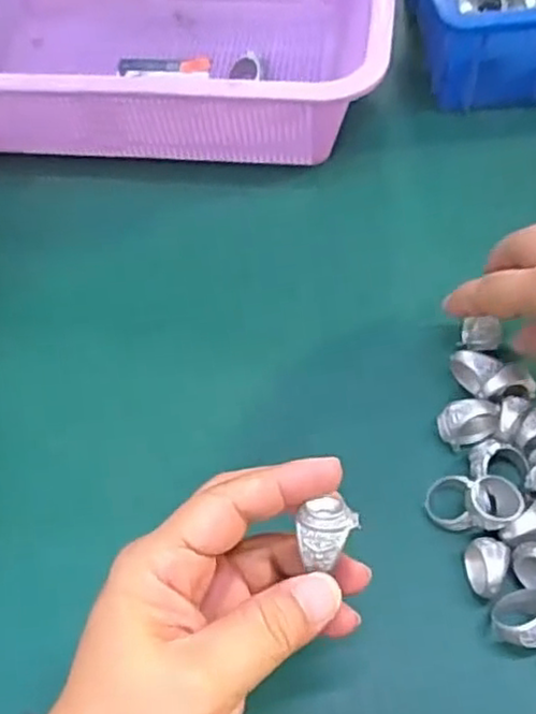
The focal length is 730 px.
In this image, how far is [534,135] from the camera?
0.486 m

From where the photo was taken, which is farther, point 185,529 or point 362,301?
point 362,301

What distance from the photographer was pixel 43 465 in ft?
1.222

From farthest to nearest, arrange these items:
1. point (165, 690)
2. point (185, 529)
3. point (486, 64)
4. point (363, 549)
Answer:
point (486, 64) > point (363, 549) > point (185, 529) > point (165, 690)

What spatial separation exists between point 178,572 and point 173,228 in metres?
0.268

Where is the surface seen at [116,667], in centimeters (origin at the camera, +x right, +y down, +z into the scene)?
(-4.7, 9.6, 21.8)

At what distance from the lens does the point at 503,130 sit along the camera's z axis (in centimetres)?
48.8

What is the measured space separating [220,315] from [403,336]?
0.103 m

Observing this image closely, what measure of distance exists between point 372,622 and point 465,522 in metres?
0.062

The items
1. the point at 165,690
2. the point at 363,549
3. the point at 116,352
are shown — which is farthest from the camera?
the point at 116,352

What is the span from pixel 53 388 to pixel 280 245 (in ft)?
0.515

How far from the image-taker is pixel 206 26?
0.571 meters

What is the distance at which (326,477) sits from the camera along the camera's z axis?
24.3 centimetres

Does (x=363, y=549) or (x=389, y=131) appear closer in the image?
(x=363, y=549)

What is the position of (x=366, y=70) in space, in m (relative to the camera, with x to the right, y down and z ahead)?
(0.053, -0.154, 0.403)

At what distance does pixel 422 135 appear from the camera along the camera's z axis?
48.6 centimetres

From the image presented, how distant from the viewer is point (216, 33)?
1.841 feet

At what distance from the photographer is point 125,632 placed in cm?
22.3

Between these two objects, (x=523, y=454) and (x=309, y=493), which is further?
(x=523, y=454)

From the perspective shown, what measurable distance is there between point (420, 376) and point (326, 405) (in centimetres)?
5.2

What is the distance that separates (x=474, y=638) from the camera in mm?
319

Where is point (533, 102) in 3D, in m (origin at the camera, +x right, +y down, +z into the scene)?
(0.172, -0.164, 0.489)

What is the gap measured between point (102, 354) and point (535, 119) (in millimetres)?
321
